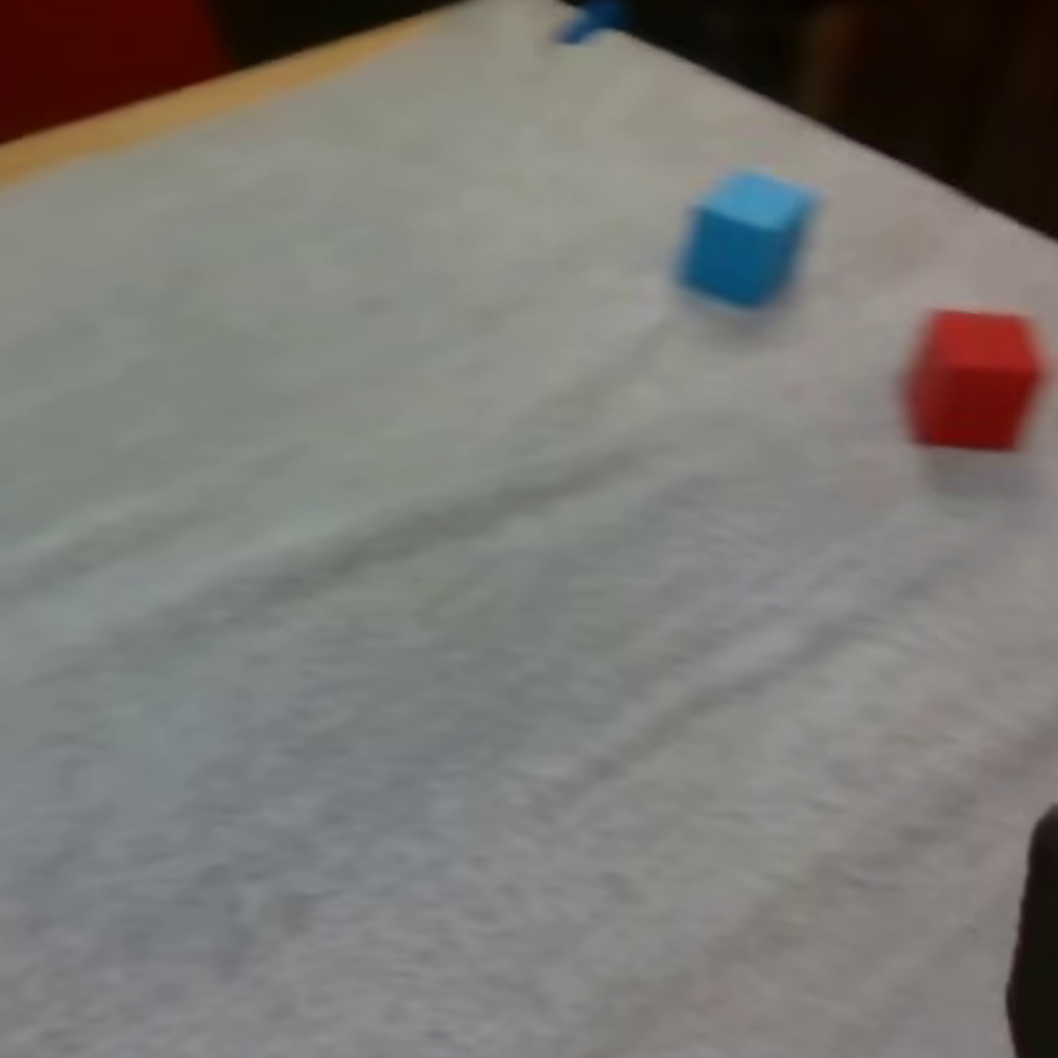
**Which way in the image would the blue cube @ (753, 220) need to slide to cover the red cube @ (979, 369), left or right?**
Right.

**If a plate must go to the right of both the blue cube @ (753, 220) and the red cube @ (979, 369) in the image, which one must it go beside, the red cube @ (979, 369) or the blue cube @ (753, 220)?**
The red cube.

